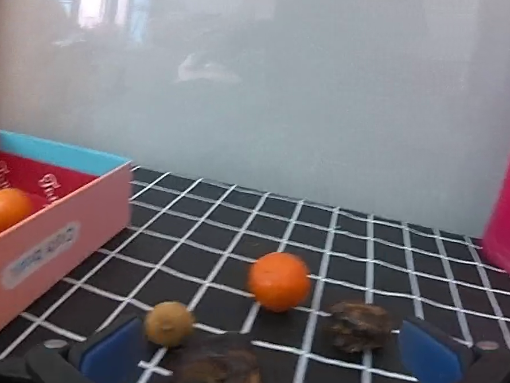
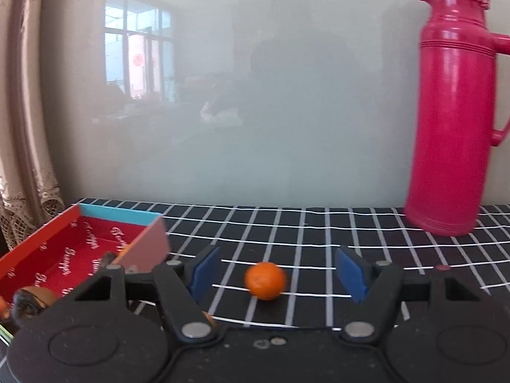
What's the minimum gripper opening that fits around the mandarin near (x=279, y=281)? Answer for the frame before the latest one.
around 4.1 cm
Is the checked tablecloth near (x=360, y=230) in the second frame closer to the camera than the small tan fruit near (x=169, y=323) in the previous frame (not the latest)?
no
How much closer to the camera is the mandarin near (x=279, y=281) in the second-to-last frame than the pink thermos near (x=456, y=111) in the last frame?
4.6 cm
